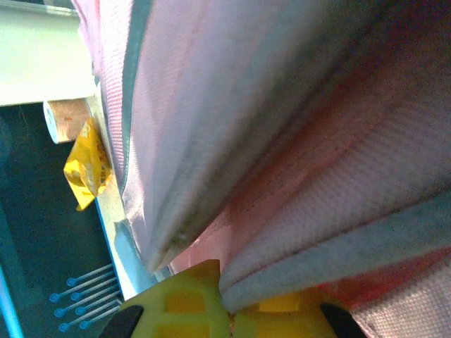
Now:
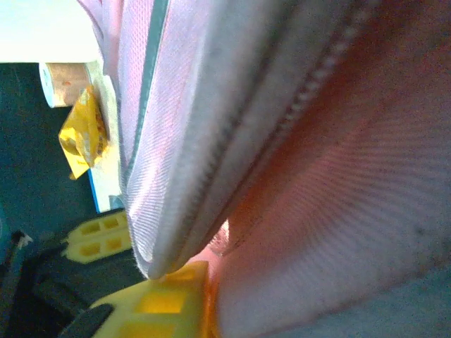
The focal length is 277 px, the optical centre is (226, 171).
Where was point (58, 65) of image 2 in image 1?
[60, 102]
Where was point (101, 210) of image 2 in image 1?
[109, 237]
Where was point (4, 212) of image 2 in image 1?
[16, 250]
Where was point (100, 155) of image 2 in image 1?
[103, 183]
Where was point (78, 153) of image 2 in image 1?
[83, 184]
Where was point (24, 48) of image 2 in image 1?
[27, 90]
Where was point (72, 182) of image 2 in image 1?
[80, 214]
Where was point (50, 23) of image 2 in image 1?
[49, 65]
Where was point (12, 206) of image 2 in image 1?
[24, 244]
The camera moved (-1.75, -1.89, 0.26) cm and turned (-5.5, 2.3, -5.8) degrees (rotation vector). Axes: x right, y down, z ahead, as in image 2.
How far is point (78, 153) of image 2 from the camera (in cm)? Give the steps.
Match in image 1: (83, 184)
Lens distortion: small
Corrected for the turn = (83, 184) rotated by (5.5, -2.3, 5.8) degrees = (69, 142)
Disparity in y = 142 - 153 = -11 px
Pixels from centre = 142 - 171 = -29 px
Depth = (focal length * move down - pixels from centre * move ahead) / disparity = (277 * (-1.89) - (-29) * 0.26) / (-11) = (-523.53 - (-7.54)) / (-11) = -515.99 / (-11) = 46.9 cm
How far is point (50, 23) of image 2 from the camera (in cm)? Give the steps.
Match in image 1: (49, 65)
Lens distortion: small
Corrected for the turn = (49, 65) rotated by (5.5, -2.3, 5.8) degrees = (38, 10)
Disparity in y = 10 - 23 = -13 px
Pixels from centre = 10 - 171 = -161 px
Depth = (focal length * move down - pixels from centre * move ahead) / disparity = (277 * (-1.89) - (-161) * 0.26) / (-13) = (-523.53 - (-41.86)) / (-13) = -481.67 / (-13) = 37.1 cm
